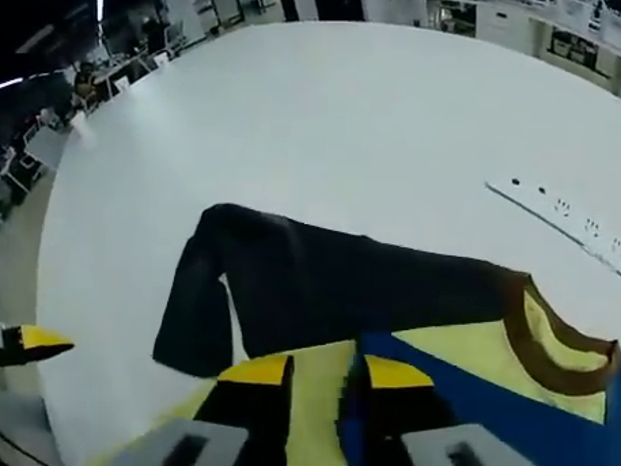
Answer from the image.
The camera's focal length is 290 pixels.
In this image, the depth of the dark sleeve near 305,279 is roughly 8.9 inches.
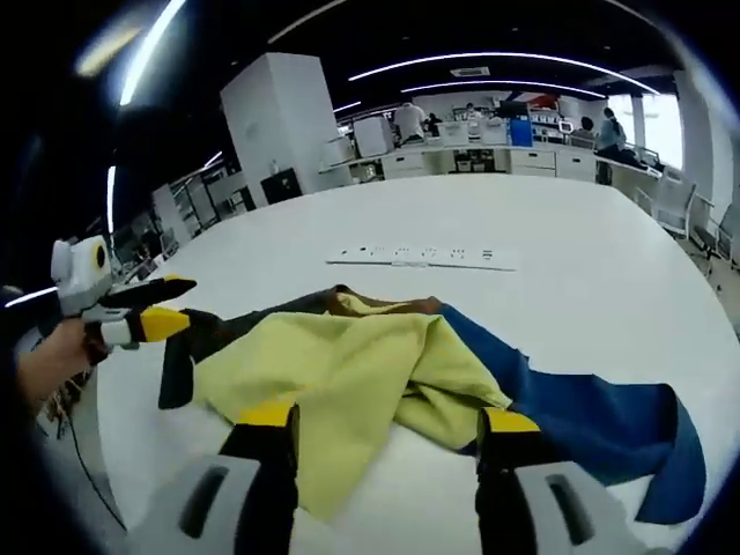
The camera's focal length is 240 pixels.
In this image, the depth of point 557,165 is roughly 54.2 inches.
